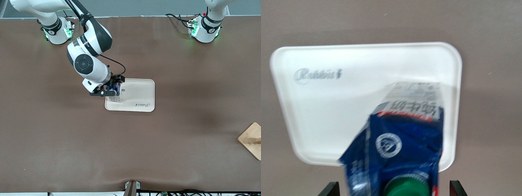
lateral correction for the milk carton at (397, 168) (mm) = right 4
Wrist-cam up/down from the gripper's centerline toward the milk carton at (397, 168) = up
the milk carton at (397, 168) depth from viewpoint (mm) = 118
